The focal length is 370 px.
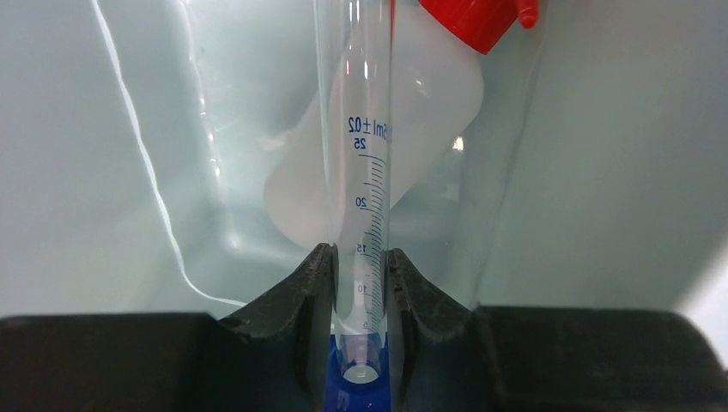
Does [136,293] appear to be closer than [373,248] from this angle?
No

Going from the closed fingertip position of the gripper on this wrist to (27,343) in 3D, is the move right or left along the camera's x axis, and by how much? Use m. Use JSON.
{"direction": "left", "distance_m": 0.027}

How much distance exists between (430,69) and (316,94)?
5.9 cm

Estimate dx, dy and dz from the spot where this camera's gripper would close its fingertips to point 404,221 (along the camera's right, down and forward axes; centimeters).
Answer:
(2.7, -1.0, 7.2)

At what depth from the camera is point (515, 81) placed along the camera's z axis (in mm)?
167

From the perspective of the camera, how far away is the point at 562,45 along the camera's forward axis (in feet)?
0.51

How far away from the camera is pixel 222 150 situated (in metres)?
0.22

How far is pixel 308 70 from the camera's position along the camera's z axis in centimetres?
18.4

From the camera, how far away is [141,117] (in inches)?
7.35

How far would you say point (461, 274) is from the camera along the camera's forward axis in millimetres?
235

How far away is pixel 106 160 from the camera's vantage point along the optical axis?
0.577 feet

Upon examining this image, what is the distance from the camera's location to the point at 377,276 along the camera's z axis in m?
0.13

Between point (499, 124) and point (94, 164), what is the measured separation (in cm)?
19.1

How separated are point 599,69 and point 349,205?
0.396 feet

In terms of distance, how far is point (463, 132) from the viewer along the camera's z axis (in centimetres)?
18.3

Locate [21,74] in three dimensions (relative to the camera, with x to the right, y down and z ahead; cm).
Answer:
(-12.7, -5.0, 13.6)

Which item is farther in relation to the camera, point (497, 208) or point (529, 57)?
point (497, 208)

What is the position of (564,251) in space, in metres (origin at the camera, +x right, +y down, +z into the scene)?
(0.095, 0.021, 0.175)

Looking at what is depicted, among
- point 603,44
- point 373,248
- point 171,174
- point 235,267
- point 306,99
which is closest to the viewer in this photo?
point 373,248

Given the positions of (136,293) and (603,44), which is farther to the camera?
(136,293)

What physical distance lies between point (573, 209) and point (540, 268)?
0.05m

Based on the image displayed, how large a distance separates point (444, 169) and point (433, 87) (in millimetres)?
45

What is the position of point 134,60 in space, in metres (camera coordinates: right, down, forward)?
(-0.109, -0.071, 0.175)

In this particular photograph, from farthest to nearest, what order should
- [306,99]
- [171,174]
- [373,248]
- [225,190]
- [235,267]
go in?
[235,267], [225,190], [171,174], [306,99], [373,248]

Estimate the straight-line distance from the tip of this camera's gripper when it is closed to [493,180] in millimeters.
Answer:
90

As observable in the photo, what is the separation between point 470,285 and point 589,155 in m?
0.11

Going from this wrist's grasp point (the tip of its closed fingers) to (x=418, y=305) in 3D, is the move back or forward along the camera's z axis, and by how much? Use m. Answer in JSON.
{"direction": "back", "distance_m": 0.063}
